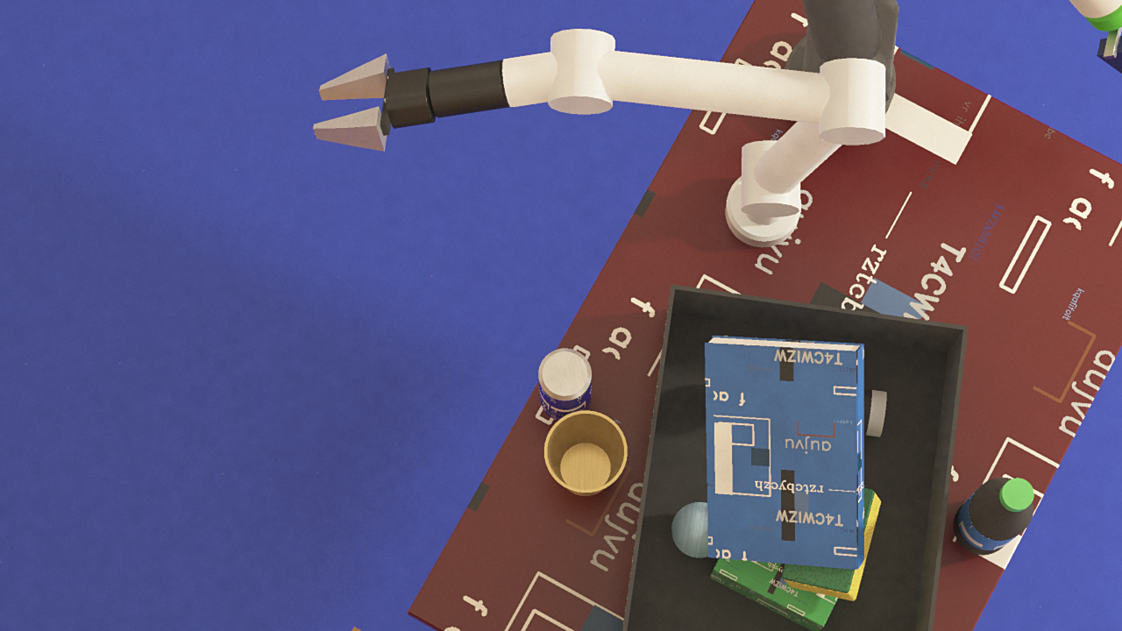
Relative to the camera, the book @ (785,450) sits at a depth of 2.6 meters.
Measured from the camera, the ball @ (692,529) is 2.7 meters away.
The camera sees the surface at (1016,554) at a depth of 3.4 meters.
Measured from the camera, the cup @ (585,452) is 2.8 meters away.
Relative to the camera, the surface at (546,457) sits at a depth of 2.7 meters.
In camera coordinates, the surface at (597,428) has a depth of 2.7 meters.
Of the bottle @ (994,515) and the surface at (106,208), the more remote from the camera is the surface at (106,208).
